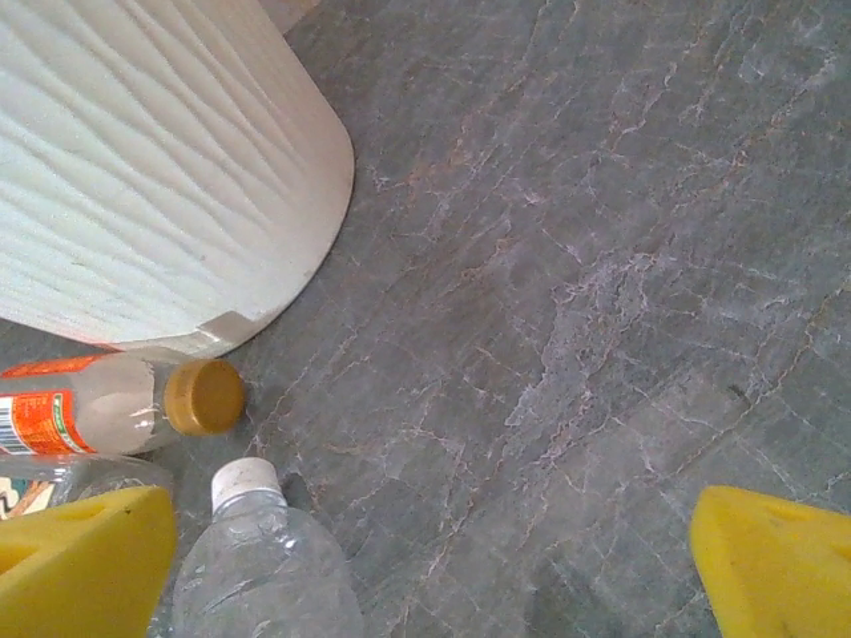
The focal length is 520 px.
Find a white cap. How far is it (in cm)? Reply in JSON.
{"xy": [246, 475], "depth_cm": 23.5}
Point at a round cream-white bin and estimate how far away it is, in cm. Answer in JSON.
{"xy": [178, 162], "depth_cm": 22.0}
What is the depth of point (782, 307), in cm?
19.5
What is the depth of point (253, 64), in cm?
24.5
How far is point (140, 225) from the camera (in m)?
0.222
